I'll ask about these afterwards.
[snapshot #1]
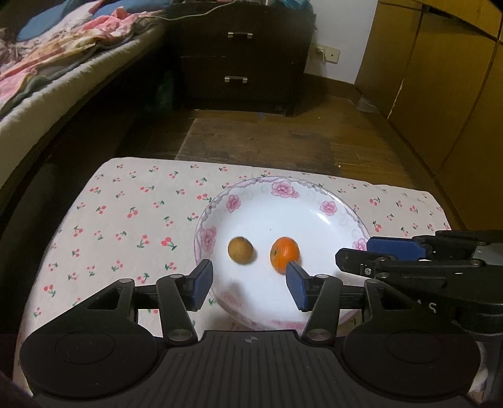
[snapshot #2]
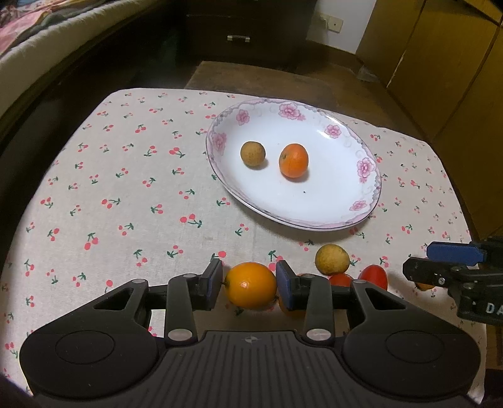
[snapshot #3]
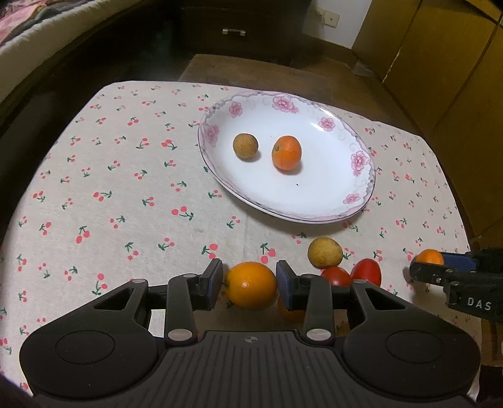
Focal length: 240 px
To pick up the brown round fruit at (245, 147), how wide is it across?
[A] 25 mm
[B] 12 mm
A
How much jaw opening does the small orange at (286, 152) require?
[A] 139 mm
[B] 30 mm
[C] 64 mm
B
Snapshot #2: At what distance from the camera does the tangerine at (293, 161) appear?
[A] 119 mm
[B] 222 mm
B
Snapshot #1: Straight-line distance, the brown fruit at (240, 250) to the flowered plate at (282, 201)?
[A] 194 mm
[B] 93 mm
B
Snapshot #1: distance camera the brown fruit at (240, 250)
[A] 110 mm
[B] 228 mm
B
